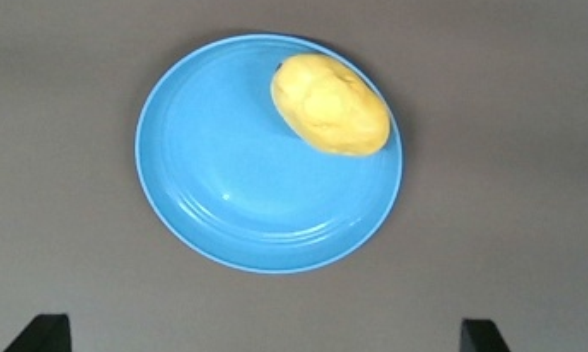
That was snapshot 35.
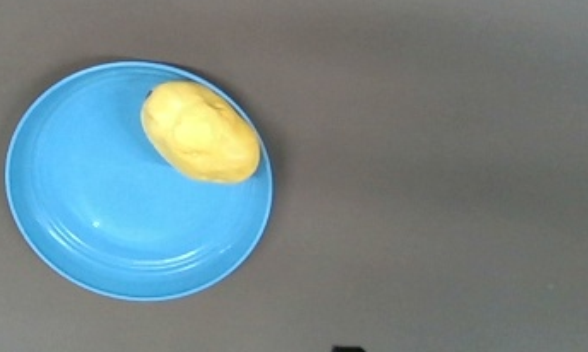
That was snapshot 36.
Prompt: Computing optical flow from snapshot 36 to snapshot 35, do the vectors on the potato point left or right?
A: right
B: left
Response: A

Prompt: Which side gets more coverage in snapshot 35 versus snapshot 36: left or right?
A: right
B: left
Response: B

